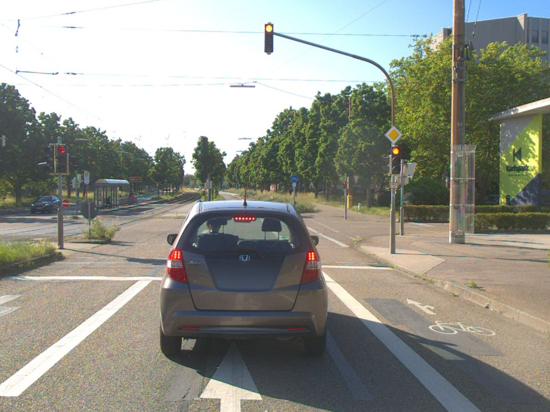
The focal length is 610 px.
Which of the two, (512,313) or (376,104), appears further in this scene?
(376,104)

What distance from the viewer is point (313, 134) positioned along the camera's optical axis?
252ft

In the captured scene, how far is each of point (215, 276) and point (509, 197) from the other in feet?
167

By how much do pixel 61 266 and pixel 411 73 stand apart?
165ft

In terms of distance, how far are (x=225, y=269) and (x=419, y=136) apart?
51.8 meters

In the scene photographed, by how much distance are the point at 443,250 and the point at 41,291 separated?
1289 cm

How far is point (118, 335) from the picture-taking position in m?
7.09

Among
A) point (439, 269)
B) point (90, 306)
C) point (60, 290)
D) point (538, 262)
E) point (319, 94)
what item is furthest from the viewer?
point (319, 94)

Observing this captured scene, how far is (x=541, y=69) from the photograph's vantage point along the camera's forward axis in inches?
1987

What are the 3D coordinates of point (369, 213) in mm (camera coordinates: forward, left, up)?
(50246, -7689, -590)

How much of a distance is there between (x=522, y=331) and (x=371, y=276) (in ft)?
18.4

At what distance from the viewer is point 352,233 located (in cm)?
2887

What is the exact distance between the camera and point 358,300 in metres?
9.86

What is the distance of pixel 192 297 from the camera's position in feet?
18.6

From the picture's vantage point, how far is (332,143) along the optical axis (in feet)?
216

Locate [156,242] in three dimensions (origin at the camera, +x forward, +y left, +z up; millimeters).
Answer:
(22013, 4269, -1267)

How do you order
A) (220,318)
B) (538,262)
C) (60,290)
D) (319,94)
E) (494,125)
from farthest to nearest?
(319,94), (494,125), (538,262), (60,290), (220,318)

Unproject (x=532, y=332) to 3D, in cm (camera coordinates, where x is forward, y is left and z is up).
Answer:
(771, -320, -150)

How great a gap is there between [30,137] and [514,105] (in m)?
56.4

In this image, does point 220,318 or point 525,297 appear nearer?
point 220,318

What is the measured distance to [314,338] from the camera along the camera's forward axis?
19.6ft

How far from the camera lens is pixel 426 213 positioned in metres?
44.0

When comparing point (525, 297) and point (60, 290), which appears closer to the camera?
point (525, 297)
